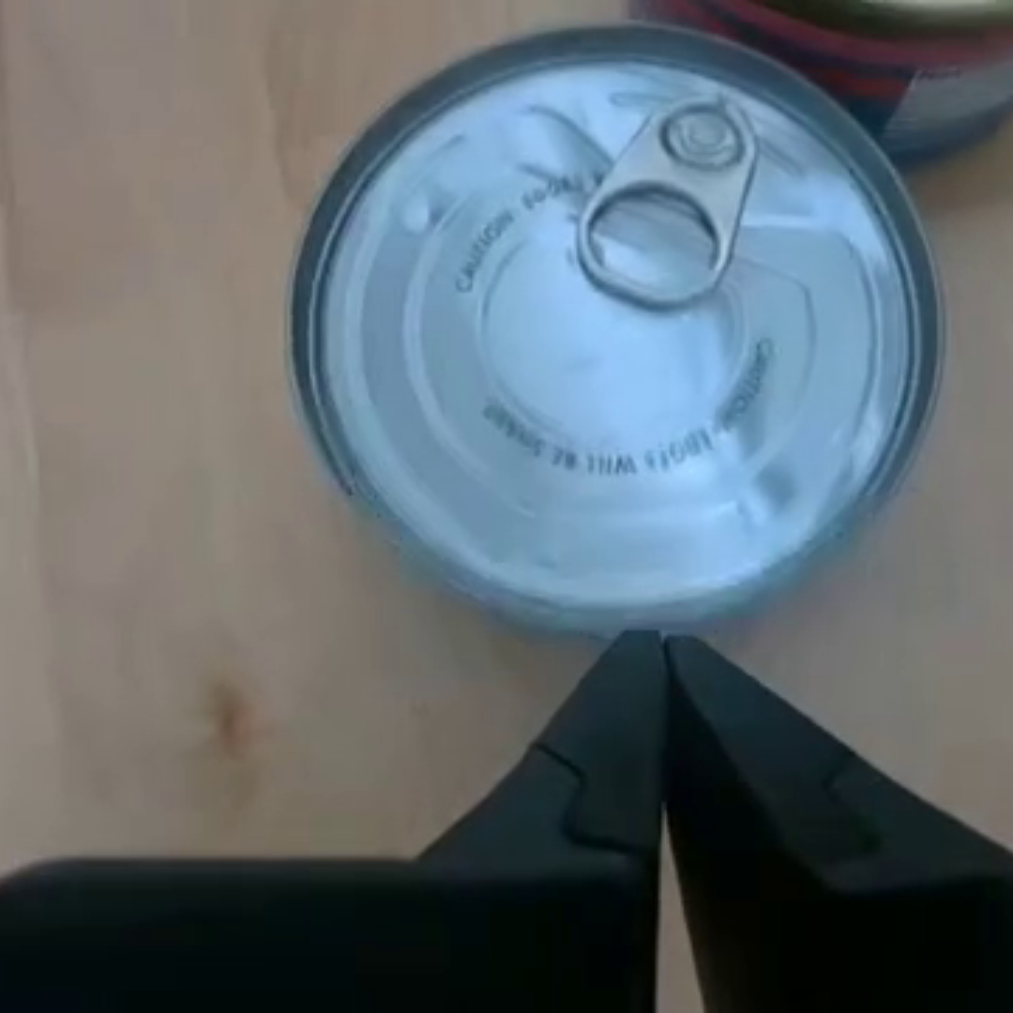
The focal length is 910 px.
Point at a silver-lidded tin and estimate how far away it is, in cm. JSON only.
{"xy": [623, 325], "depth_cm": 12.3}
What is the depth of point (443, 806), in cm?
13.8
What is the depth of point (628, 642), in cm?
10.1
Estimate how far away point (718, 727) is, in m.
0.080
